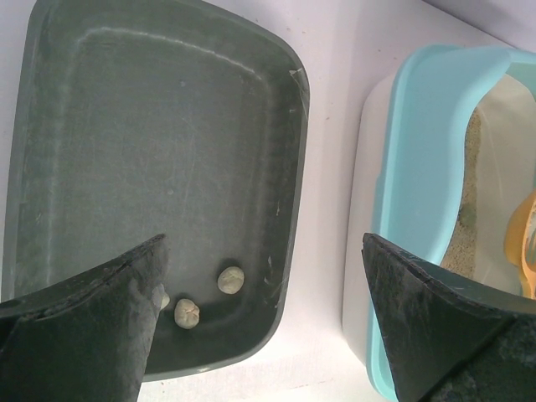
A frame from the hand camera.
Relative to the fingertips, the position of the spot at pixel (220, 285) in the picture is lower.
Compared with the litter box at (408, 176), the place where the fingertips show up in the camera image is lower.
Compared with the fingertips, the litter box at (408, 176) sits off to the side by 15.8cm to the right.
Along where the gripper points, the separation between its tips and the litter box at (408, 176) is 17.3cm.
